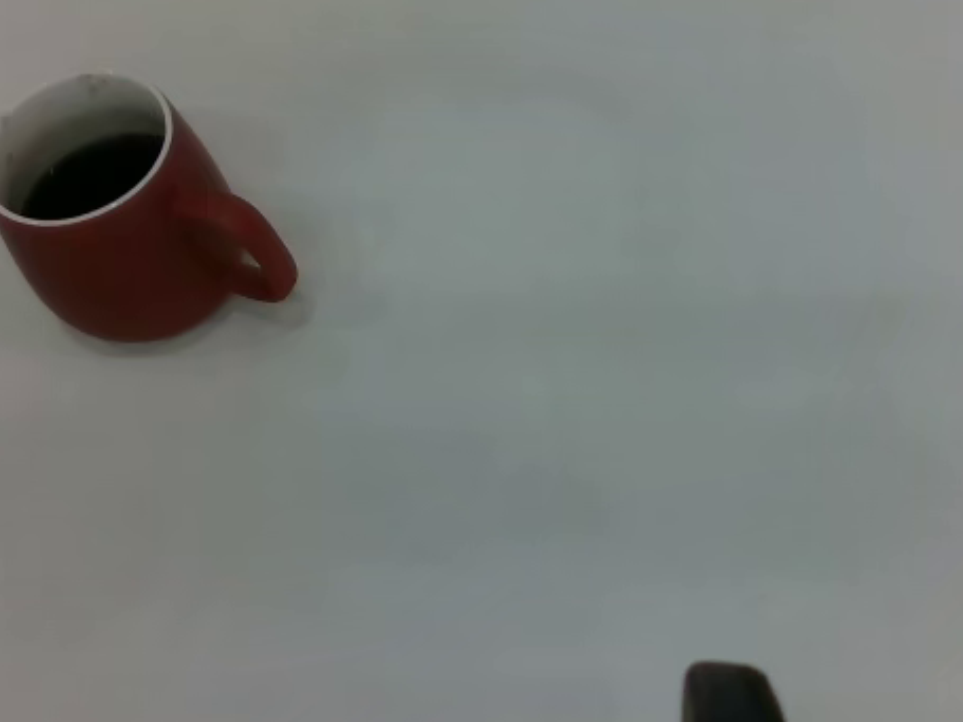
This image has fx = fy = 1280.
Input: What would you say the width of the red cup at (111,240) is?
Output: around 11.4 centimeters
Input: Let me know the depth of the red cup at (111,240).
Output: around 50.4 centimeters
